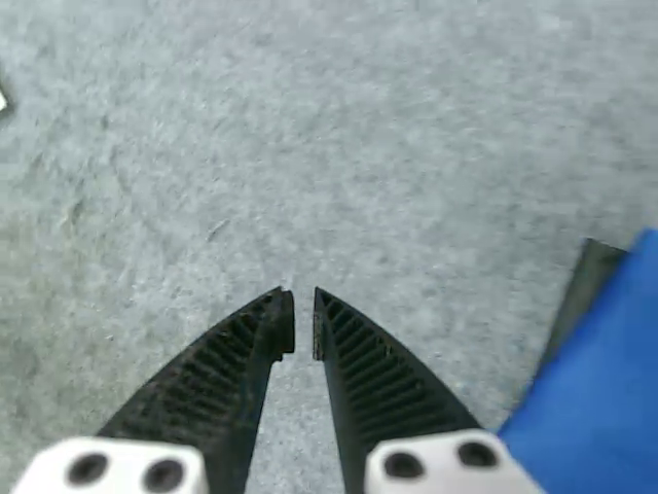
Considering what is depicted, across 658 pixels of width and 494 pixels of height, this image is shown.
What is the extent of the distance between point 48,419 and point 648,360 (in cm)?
31.0

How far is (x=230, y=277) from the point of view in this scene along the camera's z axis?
25.9 cm

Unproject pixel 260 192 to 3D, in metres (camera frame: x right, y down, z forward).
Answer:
(-0.035, -0.027, 0.257)

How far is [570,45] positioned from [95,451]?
0.910ft

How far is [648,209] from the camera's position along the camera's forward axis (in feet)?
0.824

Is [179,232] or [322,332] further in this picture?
[179,232]

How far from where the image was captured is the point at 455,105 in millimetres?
252

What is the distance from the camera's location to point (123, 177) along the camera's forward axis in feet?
0.853

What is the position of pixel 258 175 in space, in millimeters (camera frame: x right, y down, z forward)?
(-36, -36, 257)

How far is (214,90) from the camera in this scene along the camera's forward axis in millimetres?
256

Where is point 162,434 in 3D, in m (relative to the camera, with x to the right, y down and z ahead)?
(-0.028, 0.033, 0.081)

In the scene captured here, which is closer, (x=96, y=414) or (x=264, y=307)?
(x=264, y=307)

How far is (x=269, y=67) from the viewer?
0.836 feet

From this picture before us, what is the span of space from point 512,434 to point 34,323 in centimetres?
25.9

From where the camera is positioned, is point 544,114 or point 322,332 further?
point 544,114

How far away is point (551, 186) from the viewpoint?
25.3 centimetres

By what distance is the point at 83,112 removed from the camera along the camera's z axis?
26.0cm

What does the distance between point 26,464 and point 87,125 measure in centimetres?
19.7

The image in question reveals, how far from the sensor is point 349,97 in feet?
0.833

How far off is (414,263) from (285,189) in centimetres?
8.2

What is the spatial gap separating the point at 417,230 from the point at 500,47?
0.347 ft
